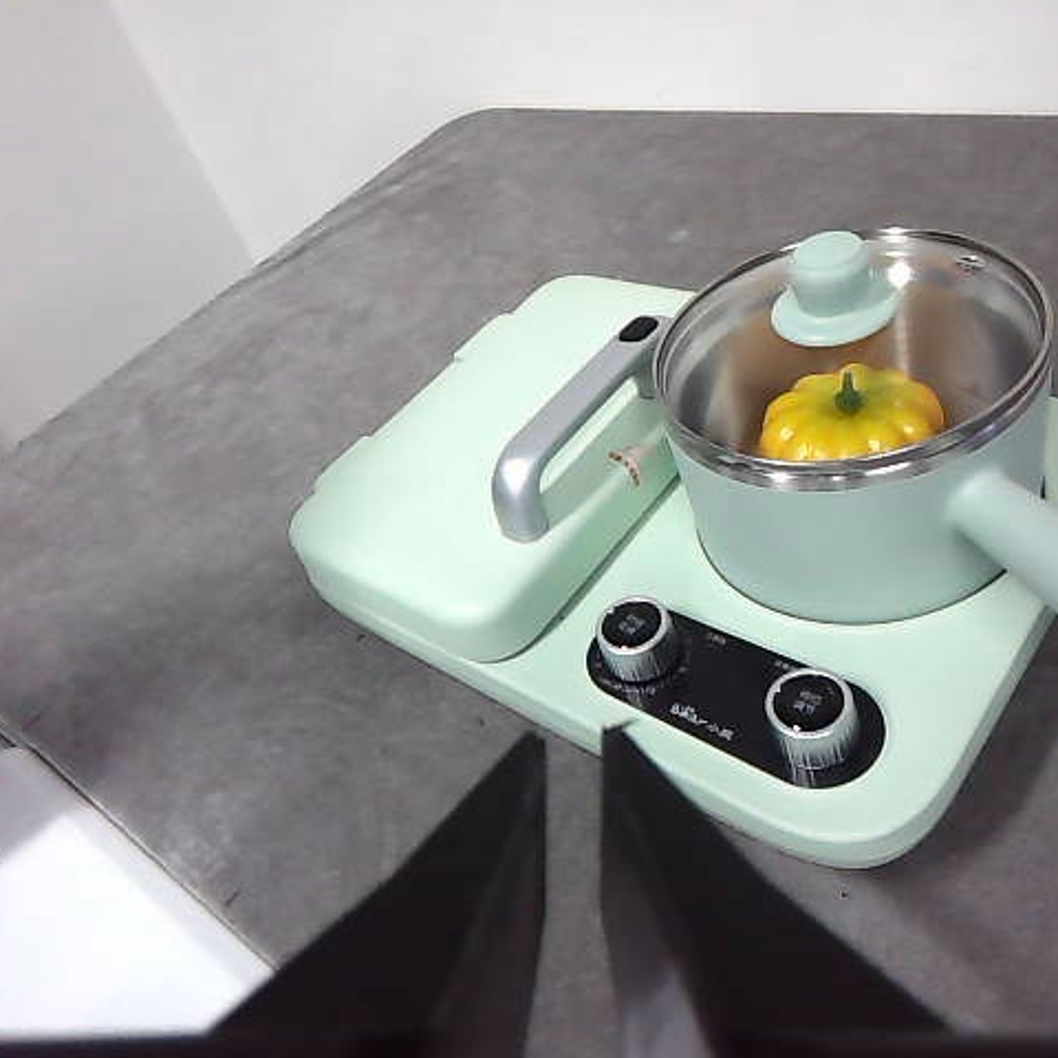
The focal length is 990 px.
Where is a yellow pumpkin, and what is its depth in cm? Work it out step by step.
Location: (856, 408)
Endpoints: (762, 423), (935, 398)
Span in the image = √((935 − 762)² + (423 − 398)²) = 175 px
Actual span ≈ 7.3 cm
Distance = focal length × actual span / span in the image = 990 × 7.3 / 175 = 41.3 cm
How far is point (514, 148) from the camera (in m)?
1.019
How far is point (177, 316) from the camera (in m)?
1.610
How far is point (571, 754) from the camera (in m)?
0.478
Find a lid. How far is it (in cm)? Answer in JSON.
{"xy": [935, 307], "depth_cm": 42.7}
